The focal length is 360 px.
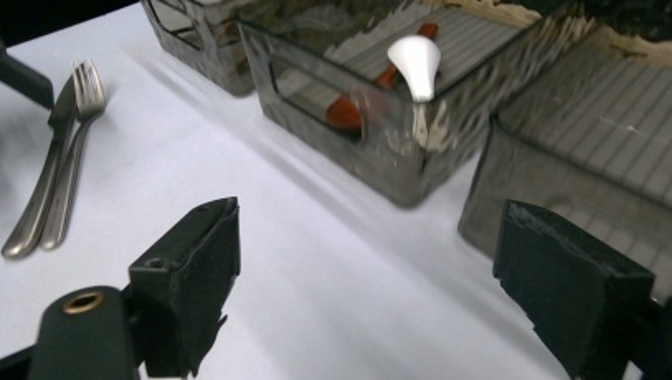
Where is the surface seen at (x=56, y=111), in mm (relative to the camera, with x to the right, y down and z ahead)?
(-242, -68, 306)

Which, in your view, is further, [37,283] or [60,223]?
[60,223]

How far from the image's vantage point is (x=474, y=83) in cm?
17.4

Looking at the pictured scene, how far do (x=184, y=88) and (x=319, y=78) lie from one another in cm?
18.3

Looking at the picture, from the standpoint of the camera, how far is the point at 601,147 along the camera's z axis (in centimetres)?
22.9

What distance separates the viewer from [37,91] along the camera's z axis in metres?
0.253

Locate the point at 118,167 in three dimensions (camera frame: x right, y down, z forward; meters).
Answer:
(-0.159, -0.016, 0.259)

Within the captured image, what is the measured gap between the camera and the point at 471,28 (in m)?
0.347

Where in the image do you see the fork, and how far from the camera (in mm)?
(80, 86), 320 mm

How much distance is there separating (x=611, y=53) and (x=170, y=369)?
37.1cm

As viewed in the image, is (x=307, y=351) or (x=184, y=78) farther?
(x=184, y=78)

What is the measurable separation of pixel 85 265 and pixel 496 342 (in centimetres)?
22.3

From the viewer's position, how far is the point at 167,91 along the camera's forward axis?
32.1 cm

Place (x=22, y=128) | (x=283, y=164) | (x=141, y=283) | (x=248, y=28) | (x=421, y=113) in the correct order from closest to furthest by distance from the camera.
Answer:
(x=141, y=283), (x=421, y=113), (x=248, y=28), (x=283, y=164), (x=22, y=128)

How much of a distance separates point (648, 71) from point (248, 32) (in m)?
0.301

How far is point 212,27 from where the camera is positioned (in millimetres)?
259

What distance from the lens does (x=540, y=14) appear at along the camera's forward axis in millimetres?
329

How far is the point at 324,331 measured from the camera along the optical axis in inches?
6.64
